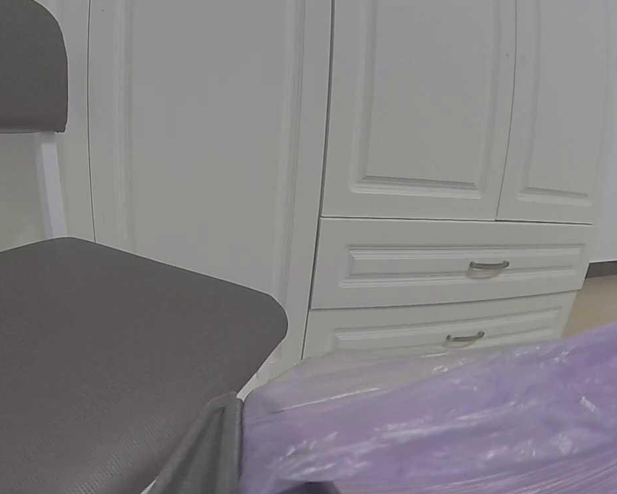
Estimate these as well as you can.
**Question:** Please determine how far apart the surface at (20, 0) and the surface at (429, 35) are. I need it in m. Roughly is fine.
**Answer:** Best guess: 0.65 m.

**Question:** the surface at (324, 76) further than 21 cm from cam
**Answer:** yep

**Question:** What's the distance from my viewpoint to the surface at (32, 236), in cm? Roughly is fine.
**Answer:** Its depth is about 49 cm.

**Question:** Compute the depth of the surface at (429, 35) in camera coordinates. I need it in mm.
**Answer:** 548 mm.

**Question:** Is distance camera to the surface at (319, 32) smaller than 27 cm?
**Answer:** nope

